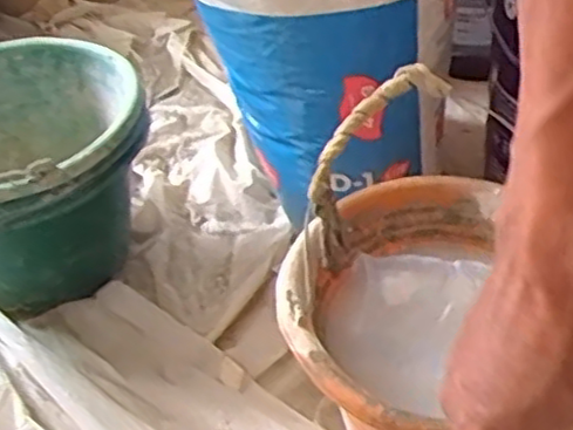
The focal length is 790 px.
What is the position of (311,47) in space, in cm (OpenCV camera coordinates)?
(2.1, -14.1, 66.1)

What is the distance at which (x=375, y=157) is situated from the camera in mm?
726

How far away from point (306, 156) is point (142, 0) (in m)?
0.728

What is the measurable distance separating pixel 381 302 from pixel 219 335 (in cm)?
24.0

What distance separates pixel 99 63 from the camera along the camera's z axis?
809mm

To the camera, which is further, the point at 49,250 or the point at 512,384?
the point at 49,250

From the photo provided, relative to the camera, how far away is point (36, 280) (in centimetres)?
76.9

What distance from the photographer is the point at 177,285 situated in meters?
0.818

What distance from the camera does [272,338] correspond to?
0.748m

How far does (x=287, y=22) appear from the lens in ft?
2.159

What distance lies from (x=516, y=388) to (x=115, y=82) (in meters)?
0.589

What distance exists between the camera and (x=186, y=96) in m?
1.094

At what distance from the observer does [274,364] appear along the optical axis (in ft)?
2.383

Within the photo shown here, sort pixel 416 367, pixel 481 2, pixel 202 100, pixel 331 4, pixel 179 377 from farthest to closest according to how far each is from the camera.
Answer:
pixel 202 100
pixel 481 2
pixel 179 377
pixel 331 4
pixel 416 367

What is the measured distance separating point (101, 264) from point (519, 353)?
0.563 metres

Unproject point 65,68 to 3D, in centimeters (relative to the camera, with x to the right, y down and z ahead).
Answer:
(-23.8, -15.7, 84.5)

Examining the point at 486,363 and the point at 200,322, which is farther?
the point at 200,322

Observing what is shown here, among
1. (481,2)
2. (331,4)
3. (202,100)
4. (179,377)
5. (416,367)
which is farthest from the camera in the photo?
(202,100)

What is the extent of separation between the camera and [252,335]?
753mm

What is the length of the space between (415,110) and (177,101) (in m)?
0.455

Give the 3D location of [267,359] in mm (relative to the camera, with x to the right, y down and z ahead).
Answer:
(-17, 133, 732)

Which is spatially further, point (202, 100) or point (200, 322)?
point (202, 100)

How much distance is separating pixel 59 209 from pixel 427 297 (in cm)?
32.4
